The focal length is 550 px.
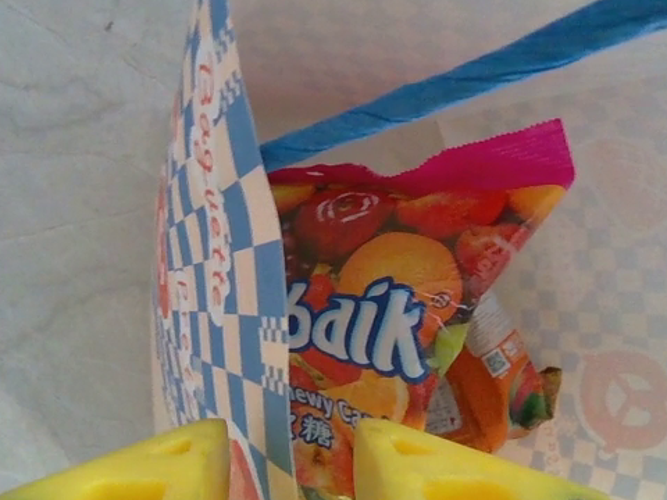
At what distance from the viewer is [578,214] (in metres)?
0.312

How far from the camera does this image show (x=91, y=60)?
32.6cm

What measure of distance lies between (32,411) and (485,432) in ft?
0.835

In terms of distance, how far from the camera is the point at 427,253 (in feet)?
0.650

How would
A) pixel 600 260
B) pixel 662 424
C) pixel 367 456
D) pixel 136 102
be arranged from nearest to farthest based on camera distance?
pixel 367 456 → pixel 662 424 → pixel 600 260 → pixel 136 102

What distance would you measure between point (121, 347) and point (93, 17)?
208mm

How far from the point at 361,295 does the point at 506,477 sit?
0.129m

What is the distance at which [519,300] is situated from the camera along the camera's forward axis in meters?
0.355

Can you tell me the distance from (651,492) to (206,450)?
0.906 ft

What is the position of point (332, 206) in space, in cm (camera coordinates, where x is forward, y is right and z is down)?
(22.9, -0.1, -1.8)

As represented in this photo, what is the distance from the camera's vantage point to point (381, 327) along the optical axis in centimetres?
19.1

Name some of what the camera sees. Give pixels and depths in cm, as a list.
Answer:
- multicolour candy packet [407, 282]: 19.4 cm

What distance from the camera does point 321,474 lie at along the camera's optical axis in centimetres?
21.6

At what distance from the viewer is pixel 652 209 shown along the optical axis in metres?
0.277

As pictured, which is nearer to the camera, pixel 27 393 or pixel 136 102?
pixel 27 393

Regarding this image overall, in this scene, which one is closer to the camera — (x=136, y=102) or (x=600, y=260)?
(x=600, y=260)

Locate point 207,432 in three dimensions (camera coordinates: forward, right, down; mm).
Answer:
(82, -19, 28)

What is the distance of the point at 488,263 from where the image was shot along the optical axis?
0.194 meters
